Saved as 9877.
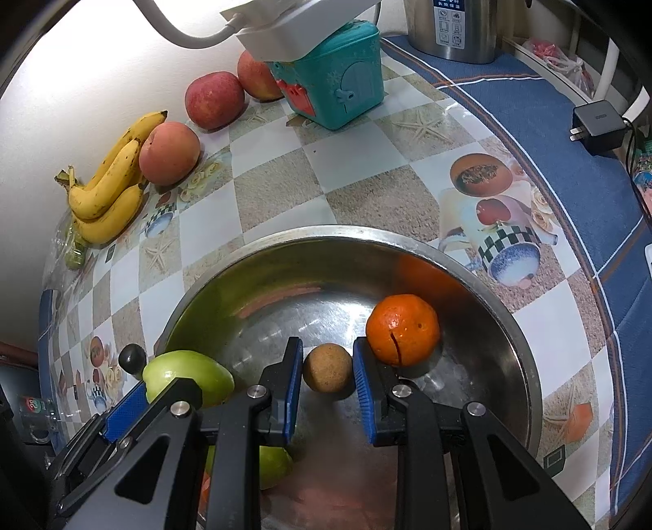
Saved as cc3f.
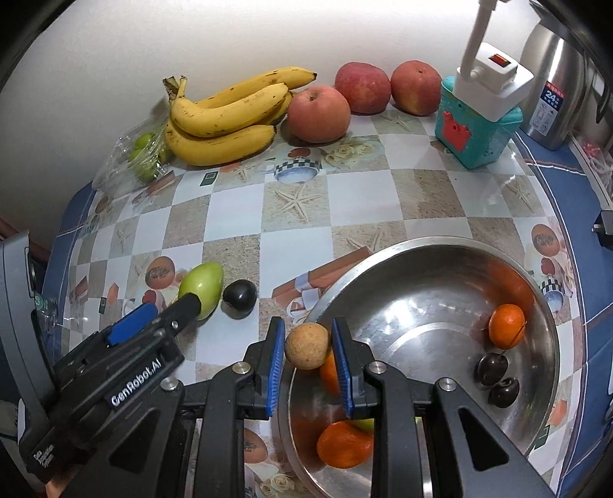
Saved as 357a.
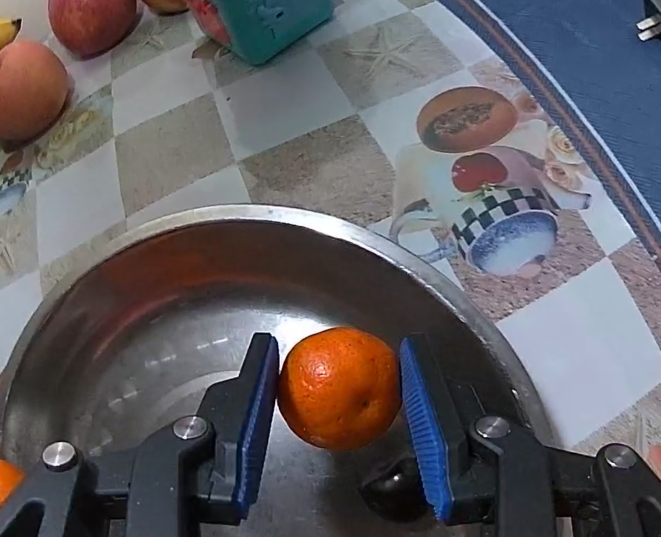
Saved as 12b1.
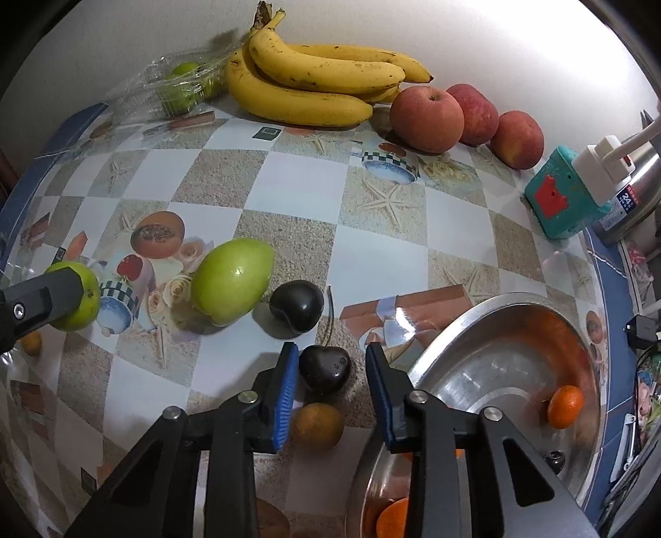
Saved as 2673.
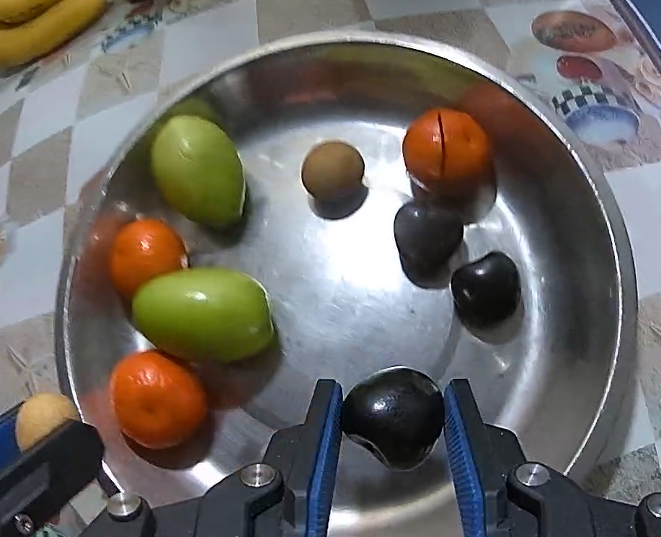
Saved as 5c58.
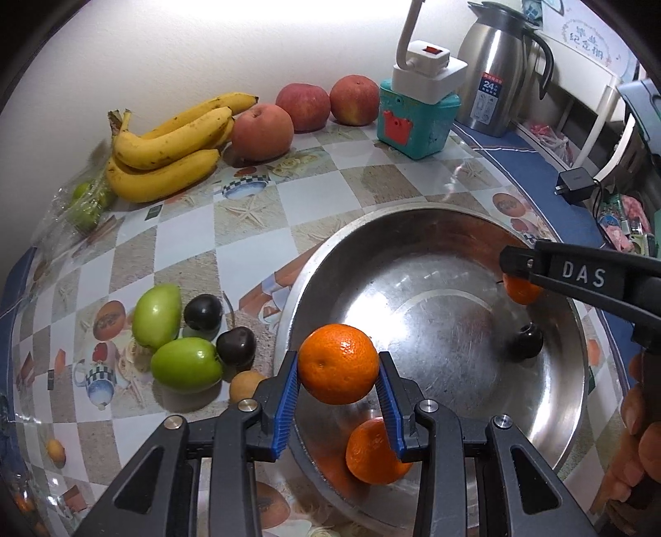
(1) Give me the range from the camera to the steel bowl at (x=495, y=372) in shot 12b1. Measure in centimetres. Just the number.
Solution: 14.4
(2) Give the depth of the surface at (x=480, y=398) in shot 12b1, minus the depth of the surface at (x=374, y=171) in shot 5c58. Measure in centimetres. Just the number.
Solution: -11.3
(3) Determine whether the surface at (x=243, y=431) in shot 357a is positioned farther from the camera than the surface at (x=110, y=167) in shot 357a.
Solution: no
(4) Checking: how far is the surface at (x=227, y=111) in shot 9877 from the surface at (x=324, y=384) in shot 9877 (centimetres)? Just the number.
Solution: 28.5
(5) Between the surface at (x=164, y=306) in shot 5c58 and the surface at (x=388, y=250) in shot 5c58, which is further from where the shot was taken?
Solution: surface at (x=388, y=250) in shot 5c58
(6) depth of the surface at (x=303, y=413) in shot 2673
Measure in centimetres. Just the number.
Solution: 17.2
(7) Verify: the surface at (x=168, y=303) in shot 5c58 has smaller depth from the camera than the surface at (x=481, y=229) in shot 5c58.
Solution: yes
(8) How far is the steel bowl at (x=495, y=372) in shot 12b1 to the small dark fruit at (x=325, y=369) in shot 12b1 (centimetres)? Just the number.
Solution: 12.4
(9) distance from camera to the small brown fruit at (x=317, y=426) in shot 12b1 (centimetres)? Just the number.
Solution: 10.7
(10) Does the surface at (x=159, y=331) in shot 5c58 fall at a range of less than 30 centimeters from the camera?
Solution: yes
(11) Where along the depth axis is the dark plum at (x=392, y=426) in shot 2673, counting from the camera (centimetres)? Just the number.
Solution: 11.0
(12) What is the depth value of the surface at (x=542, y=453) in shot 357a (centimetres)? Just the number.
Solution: 6.9
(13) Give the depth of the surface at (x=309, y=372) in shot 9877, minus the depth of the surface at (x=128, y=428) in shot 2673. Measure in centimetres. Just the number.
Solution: -3.5
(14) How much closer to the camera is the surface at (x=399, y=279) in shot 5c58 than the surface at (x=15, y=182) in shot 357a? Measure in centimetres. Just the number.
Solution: 5.4
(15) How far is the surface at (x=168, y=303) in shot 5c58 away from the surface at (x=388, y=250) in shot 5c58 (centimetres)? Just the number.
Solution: 16.7
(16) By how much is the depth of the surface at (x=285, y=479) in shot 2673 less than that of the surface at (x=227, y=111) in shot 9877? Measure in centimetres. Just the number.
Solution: 13.6
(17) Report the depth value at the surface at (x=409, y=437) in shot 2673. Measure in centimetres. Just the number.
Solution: 11.0
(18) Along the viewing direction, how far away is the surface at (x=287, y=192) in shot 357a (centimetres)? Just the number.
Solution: 20.3
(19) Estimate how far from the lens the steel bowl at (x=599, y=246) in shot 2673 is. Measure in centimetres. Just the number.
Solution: 14.0
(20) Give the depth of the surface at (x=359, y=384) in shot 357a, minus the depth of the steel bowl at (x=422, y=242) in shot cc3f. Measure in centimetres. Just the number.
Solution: -4.4
